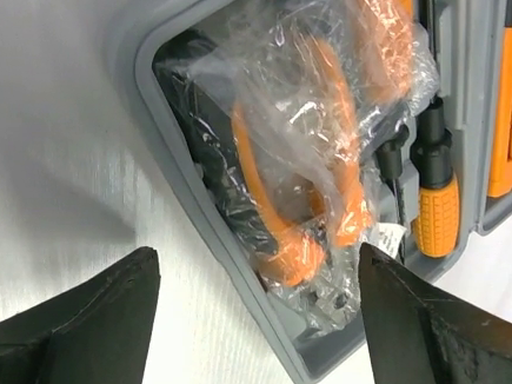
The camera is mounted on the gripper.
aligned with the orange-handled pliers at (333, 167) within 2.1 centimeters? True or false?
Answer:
False
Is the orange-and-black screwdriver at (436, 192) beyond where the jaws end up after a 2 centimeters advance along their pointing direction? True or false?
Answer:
True
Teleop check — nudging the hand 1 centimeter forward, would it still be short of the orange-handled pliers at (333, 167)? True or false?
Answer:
True
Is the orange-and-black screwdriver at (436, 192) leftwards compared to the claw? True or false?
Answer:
False
